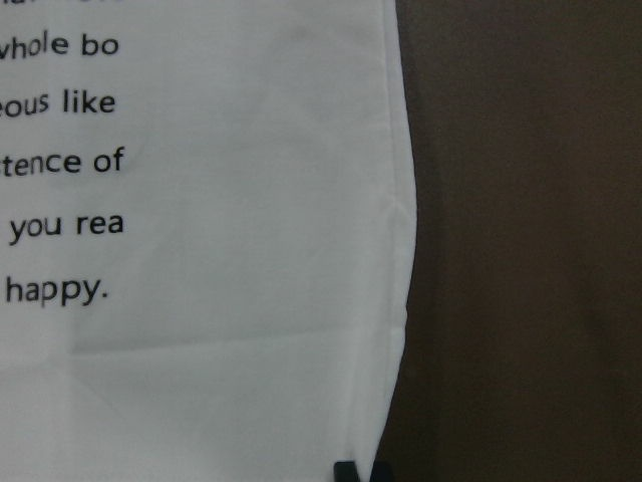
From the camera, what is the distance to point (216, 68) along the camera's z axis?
0.172 metres

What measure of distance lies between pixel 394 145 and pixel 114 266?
0.108 m

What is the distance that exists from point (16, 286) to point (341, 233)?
115 mm

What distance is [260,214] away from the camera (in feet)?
0.542

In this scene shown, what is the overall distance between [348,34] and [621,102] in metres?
0.104

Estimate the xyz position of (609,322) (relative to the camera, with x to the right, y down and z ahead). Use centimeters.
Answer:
(9.9, 2.9, 16.0)

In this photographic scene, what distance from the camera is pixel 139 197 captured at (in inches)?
6.55

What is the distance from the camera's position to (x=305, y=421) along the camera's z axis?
0.157m

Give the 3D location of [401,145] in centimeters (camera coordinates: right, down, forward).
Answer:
(2.9, -3.4, 16.8)

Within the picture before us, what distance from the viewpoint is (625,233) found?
164mm

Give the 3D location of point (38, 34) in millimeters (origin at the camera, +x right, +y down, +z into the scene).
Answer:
(-107, -77, 173)

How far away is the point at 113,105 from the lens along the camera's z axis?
170 millimetres

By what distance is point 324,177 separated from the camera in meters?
0.167

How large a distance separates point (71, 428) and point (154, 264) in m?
0.061

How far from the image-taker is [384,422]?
15.5cm

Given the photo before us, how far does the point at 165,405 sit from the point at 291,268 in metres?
0.063

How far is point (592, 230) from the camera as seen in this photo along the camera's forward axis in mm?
164

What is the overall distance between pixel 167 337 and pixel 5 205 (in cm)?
7.6
